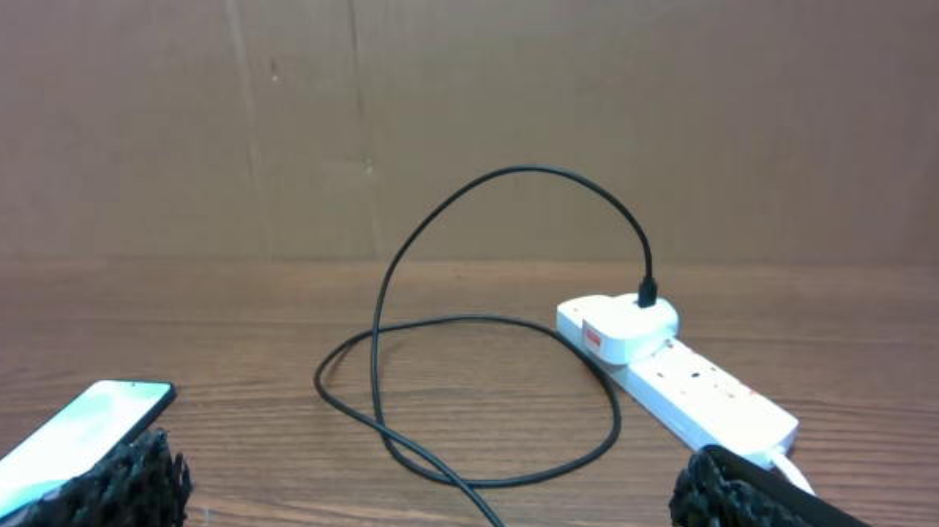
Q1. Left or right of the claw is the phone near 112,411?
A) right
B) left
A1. B) left

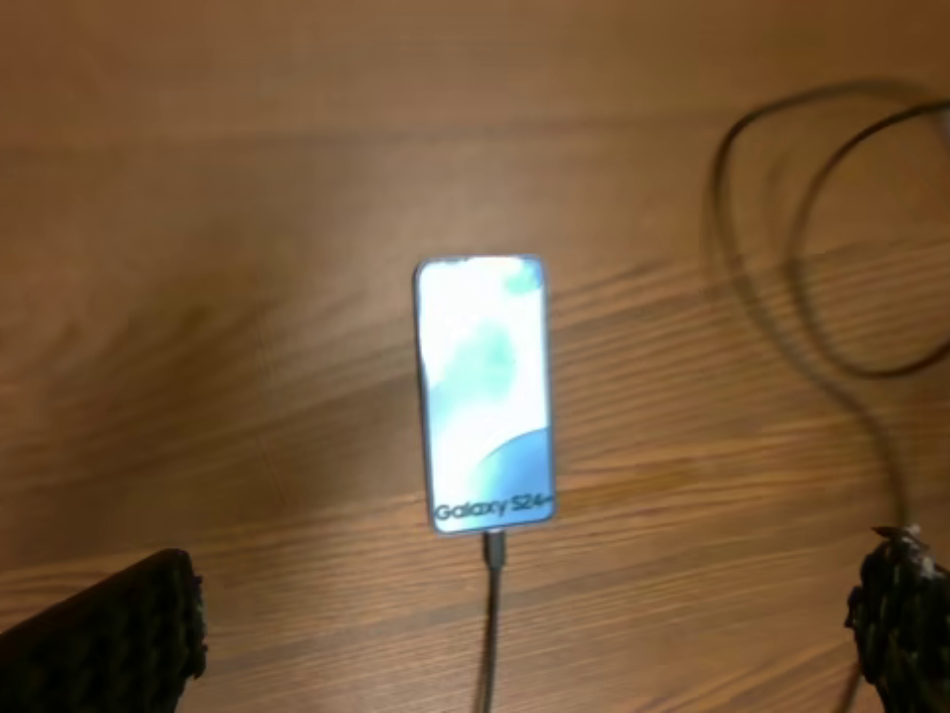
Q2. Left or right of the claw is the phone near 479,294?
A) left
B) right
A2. A) left

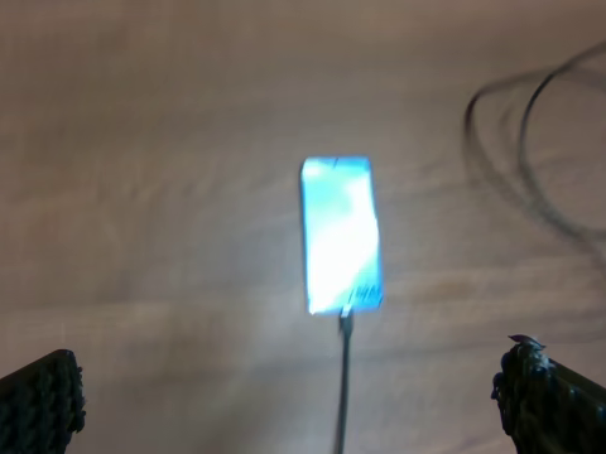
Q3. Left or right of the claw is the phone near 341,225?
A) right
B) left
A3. A) right

